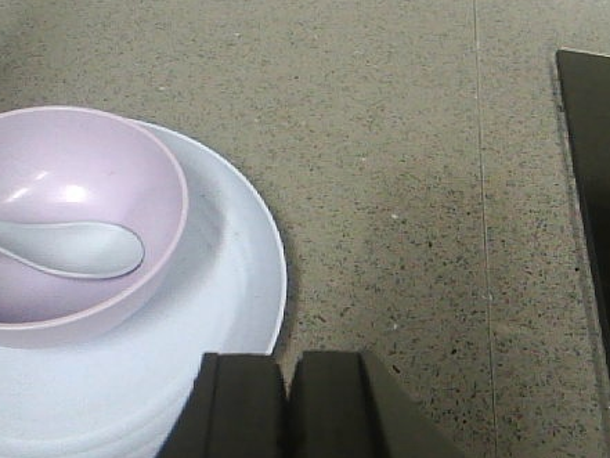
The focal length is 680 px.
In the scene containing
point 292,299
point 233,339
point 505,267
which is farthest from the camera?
point 505,267

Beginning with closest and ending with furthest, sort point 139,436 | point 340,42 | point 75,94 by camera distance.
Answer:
1. point 139,436
2. point 75,94
3. point 340,42

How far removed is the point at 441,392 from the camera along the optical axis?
1.141 feet

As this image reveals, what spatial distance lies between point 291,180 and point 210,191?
2.44 inches

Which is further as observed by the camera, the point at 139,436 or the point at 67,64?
the point at 67,64

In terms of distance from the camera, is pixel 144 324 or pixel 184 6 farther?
pixel 184 6

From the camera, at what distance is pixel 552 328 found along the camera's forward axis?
14.95 inches

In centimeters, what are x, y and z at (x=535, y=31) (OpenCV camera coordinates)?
(18.5, -15.9, 55.5)

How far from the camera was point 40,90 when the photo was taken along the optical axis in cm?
45.3

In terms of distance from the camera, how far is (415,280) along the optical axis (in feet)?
1.275

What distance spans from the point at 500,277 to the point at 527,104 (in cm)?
16.1

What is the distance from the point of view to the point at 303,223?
40.5 centimetres

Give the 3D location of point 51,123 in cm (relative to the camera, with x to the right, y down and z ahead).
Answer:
(-13.4, -5.6, 35.9)

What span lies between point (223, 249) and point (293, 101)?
14.6 centimetres

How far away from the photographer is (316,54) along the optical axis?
508 mm

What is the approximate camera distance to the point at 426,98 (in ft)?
1.603

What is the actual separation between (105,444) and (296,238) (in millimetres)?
154

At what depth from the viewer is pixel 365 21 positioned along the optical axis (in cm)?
54.1

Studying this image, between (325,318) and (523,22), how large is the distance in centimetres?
33.4

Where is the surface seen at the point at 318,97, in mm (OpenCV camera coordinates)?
(10, -92, 477)

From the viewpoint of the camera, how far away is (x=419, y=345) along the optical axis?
0.363 meters

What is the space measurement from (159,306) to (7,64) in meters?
0.230

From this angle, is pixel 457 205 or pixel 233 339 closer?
pixel 233 339
